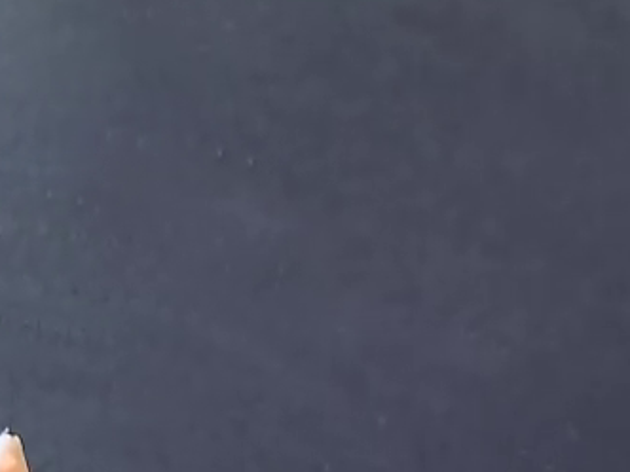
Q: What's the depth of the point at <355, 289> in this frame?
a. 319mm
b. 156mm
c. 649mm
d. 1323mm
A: a.
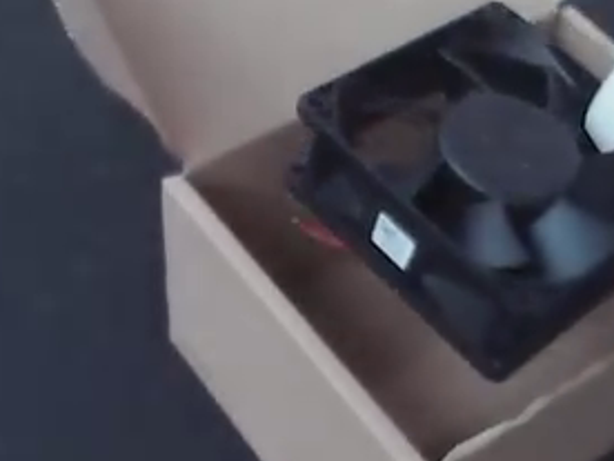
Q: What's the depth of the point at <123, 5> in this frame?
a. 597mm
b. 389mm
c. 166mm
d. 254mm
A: b.
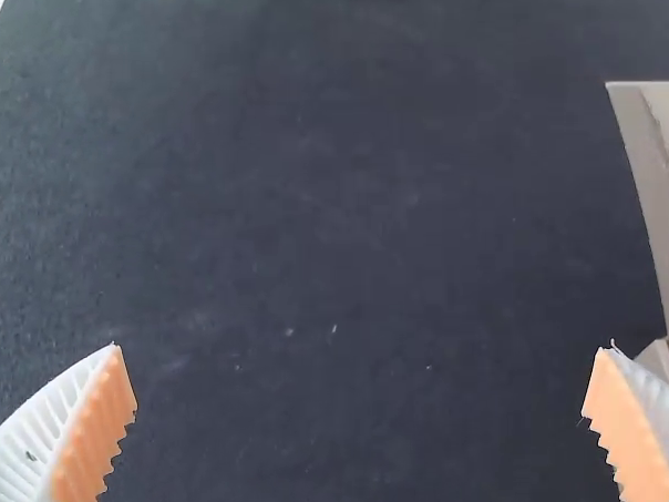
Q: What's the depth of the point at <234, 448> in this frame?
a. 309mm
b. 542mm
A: a.
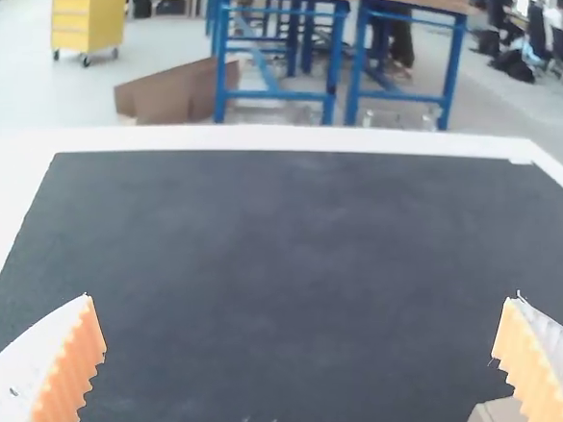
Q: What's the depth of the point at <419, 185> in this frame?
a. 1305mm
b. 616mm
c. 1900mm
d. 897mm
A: d.
